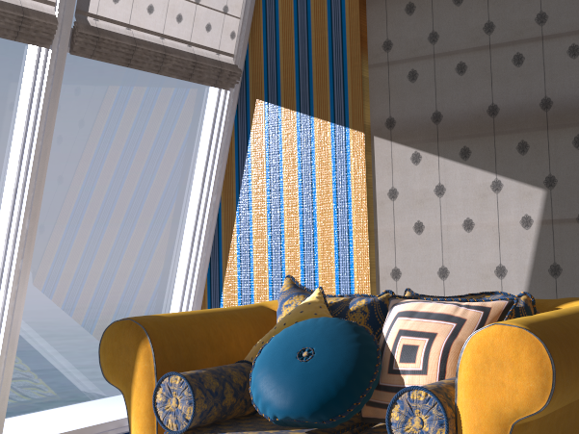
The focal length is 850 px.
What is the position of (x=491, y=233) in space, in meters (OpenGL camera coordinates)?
(1.13, -0.09, -4.69)

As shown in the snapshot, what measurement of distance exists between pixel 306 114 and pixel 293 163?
32cm

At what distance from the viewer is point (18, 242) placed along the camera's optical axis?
15.1 feet

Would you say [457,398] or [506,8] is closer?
[457,398]

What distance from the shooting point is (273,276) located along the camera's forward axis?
5521mm

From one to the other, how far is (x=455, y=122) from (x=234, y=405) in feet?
7.65

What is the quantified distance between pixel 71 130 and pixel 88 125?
0.59m

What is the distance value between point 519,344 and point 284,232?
3.21 meters

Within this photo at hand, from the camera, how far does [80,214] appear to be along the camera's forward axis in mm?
28981

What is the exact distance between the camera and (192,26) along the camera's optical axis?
5.28 meters

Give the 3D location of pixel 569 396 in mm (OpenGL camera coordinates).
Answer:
(812, -523, -2441)

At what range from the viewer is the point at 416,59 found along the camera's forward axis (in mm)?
4986

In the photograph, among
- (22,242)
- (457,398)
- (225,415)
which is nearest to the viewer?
(457,398)

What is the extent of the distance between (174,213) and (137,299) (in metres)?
3.28

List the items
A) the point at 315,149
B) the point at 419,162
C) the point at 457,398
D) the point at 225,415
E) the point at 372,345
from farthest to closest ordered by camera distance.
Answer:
the point at 315,149, the point at 419,162, the point at 225,415, the point at 372,345, the point at 457,398

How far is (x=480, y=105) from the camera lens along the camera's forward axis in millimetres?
4744

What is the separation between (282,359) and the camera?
298 cm

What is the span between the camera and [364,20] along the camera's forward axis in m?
5.23

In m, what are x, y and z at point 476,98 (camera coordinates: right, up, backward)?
(1.06, 0.67, -4.76)

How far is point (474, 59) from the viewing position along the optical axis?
4768 millimetres

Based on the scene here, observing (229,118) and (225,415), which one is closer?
(225,415)

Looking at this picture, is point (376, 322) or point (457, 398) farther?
point (376, 322)

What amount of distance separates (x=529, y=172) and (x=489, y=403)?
7.94ft
